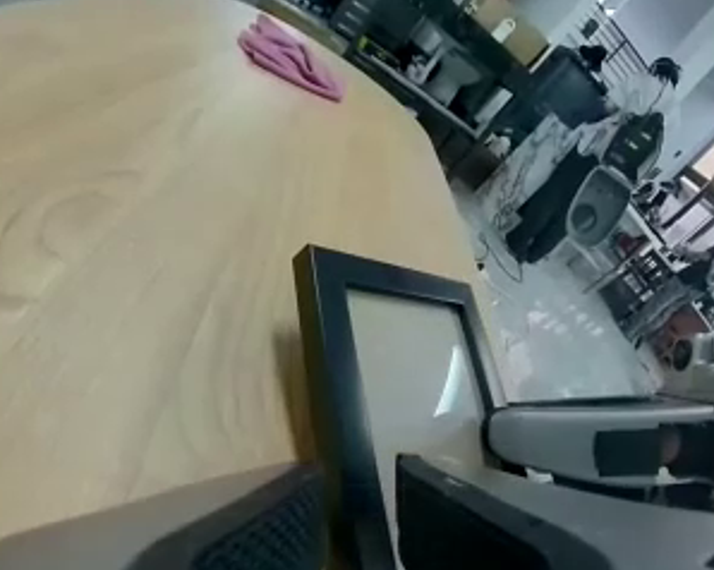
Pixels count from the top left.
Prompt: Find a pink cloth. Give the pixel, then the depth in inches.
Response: [295, 58], 16.6 inches

